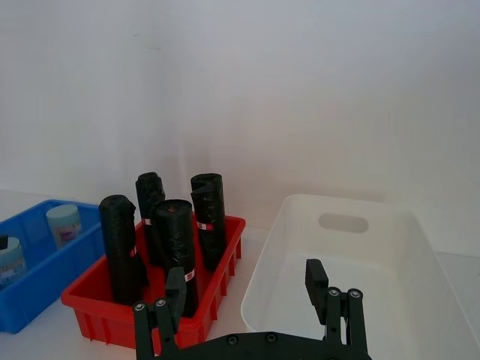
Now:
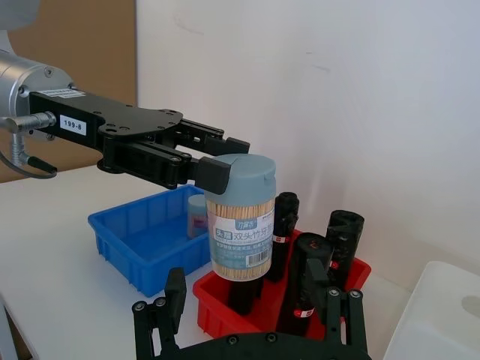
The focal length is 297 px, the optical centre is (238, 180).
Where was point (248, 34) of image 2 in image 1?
[68, 26]
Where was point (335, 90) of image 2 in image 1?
[171, 67]
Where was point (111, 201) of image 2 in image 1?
out of view
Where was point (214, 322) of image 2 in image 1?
[98, 324]
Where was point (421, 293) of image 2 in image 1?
[289, 226]
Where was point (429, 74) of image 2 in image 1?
[242, 37]
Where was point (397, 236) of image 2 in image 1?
[263, 187]
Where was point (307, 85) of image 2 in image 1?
[144, 68]
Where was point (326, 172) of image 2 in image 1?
[188, 148]
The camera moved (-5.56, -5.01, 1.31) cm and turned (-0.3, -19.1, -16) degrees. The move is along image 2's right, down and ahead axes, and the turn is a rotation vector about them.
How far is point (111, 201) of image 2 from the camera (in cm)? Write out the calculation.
In image 1: out of view, so can't triangulate
Depth by eye ≈ 67.5 cm
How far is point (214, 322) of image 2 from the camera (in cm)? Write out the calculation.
In image 1: (98, 324)
Lens distortion: small
Without the rotation = (98, 324) rotated by (0.3, 19.1, 16) degrees = (176, 280)
Shift in y = 280 − 322 = -42 px
Pixels from centre = 280 − 180 = 100 px
Depth = (focal length × move down − pixels from centre × move ahead) / shift = (297 × (-5.01) − 100 × 1.31) / (-42) = (-1487.97 − 131) / (-42) = -1618.97 / (-42) = 38.5 cm
